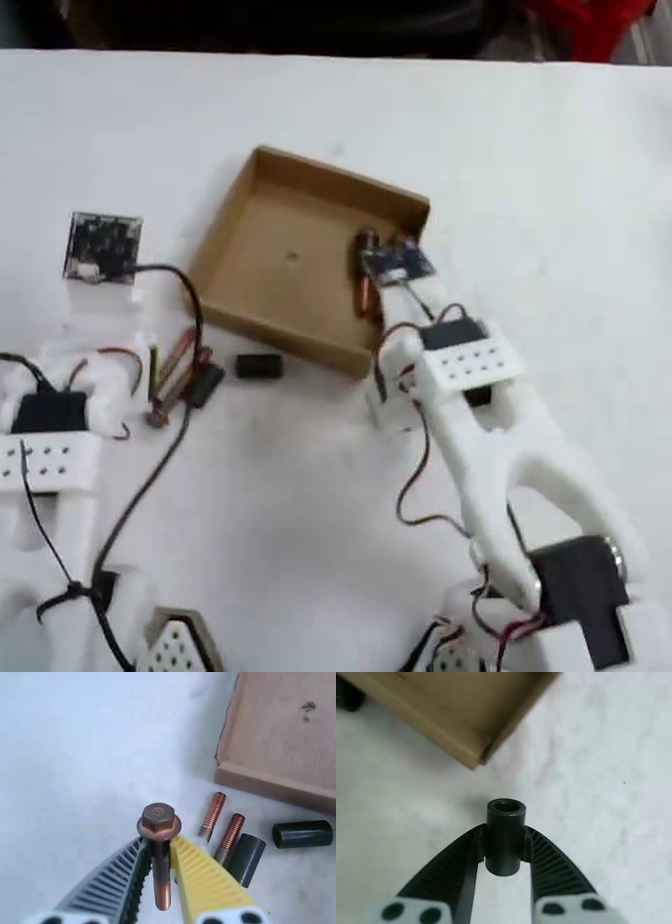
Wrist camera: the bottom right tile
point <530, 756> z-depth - 132 mm
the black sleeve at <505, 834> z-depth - 113 mm
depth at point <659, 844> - 149 mm
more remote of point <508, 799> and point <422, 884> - point <508, 799>
